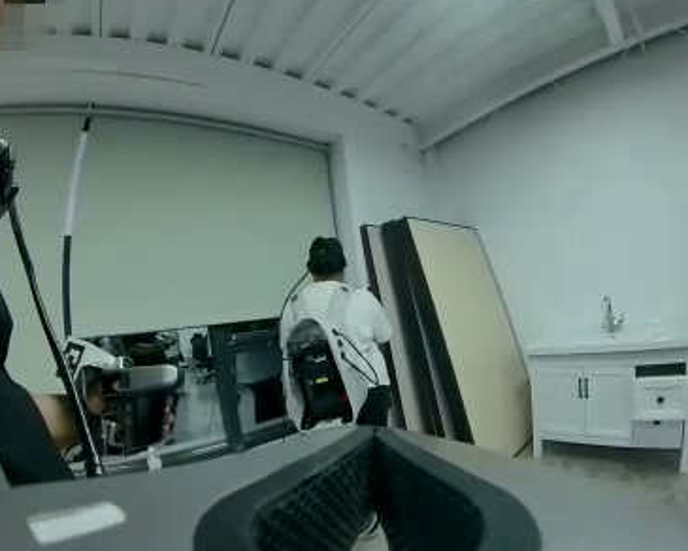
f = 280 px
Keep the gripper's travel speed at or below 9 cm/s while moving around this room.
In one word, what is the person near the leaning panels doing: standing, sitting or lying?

Standing

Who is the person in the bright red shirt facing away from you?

The shirt is white, not red; I can't tell who it is.

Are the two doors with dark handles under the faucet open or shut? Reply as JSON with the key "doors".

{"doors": "shut"}

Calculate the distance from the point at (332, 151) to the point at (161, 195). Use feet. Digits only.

4.6

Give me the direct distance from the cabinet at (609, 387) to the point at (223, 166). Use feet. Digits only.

9.4

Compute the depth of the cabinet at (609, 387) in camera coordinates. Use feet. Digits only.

3.8

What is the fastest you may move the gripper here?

9 cm/s

